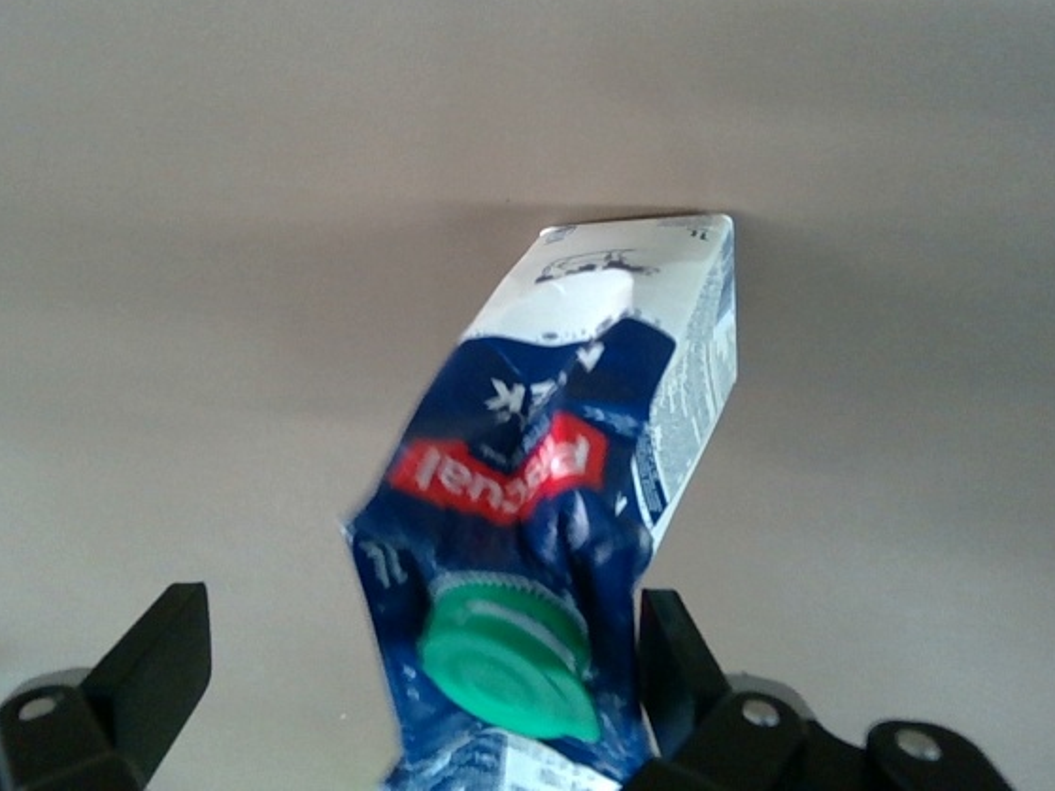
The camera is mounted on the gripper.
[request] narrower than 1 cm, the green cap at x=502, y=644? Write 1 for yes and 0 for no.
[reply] 0
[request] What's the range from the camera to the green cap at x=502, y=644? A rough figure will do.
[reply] Close to 14 cm.
